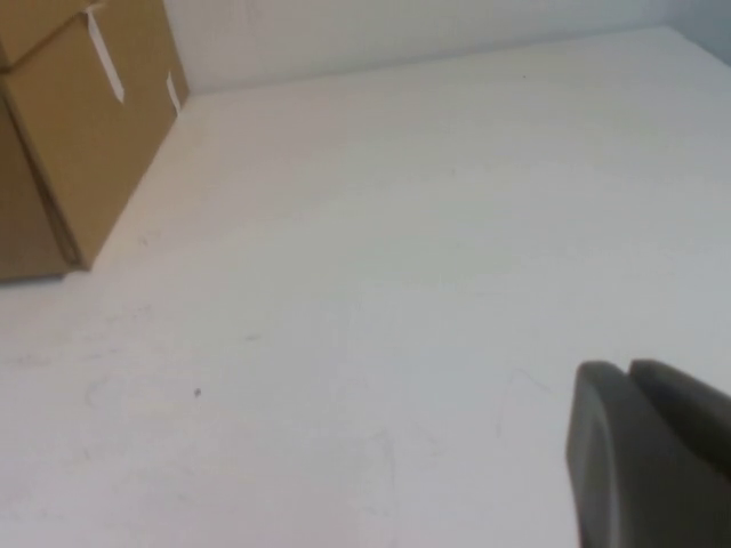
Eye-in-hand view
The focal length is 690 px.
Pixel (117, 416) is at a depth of 34.8 cm.
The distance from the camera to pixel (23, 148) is 41.5 cm.
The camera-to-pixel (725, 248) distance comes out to 39.3 cm.
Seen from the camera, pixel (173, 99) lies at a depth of 68.7 cm.
